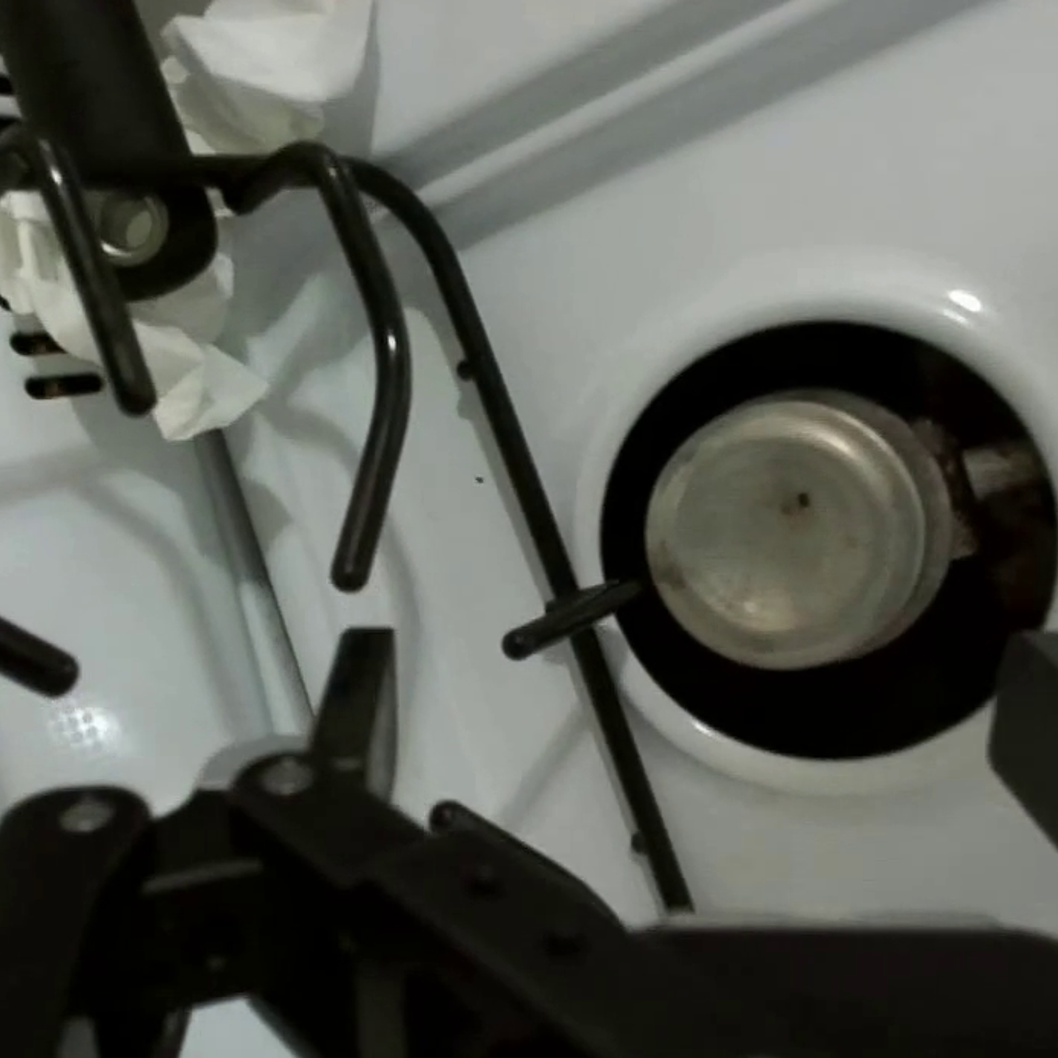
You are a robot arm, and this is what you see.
Edge to edge, the burner cap @ (801, 508) spans 67 mm.
